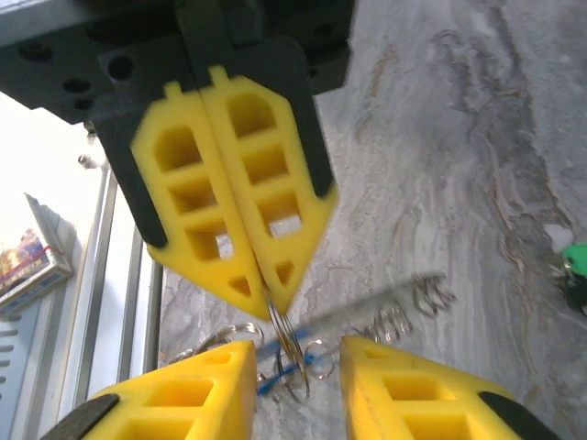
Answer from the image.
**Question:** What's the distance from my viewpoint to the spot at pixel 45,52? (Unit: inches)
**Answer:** 3 inches

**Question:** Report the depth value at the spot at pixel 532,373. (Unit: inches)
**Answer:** 9 inches

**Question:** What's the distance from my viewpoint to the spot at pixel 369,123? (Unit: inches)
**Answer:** 12 inches

